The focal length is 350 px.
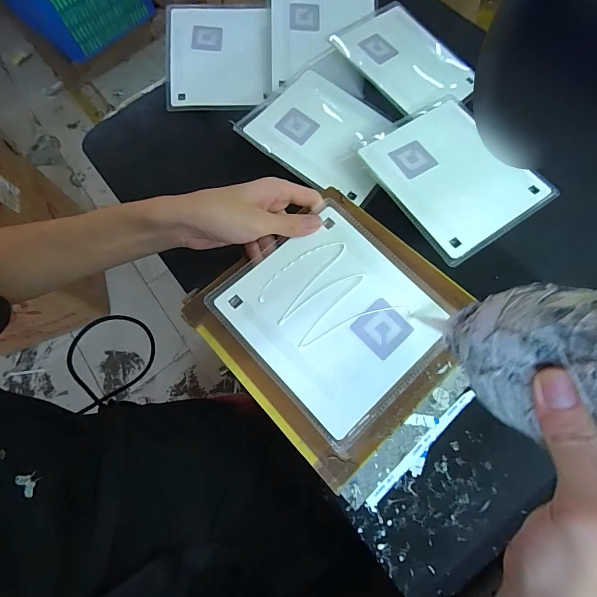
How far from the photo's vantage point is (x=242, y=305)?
1.023 ft

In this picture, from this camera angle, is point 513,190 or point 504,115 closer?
point 513,190

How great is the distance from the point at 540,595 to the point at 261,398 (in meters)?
0.210

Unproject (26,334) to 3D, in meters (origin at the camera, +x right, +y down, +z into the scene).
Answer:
(-0.852, 0.117, 1.118)

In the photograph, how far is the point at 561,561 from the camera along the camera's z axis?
12.8 centimetres

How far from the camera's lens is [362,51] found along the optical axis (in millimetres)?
435

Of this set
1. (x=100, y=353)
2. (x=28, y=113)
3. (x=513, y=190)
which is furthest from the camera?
(x=28, y=113)

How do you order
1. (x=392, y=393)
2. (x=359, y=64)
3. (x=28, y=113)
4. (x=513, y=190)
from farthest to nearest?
(x=28, y=113), (x=359, y=64), (x=513, y=190), (x=392, y=393)

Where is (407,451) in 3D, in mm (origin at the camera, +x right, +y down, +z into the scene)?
(101, 142, 319)

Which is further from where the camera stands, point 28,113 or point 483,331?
point 28,113

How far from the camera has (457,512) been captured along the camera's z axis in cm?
29.6

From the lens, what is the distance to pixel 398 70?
1.451 ft

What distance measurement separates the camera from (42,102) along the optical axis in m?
1.616

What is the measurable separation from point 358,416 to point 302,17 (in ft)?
1.709

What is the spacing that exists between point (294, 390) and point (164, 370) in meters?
0.947

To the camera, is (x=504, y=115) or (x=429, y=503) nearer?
(x=429, y=503)

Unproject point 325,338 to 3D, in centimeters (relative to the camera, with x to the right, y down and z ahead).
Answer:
(2.3, 3.5, 30.0)

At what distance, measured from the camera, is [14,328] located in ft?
3.480

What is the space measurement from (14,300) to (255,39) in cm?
44.5

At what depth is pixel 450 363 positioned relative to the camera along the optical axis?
28.9 centimetres

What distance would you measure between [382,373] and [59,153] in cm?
177.1

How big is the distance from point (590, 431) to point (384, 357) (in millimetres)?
163

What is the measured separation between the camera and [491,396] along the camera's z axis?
18.5 centimetres
